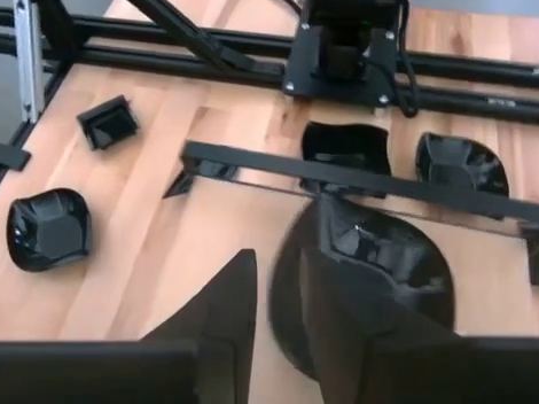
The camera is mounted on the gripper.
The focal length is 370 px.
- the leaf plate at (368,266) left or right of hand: Right.
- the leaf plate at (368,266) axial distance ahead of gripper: 6 centimeters.
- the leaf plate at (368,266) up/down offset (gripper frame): Down by 4 centimeters.
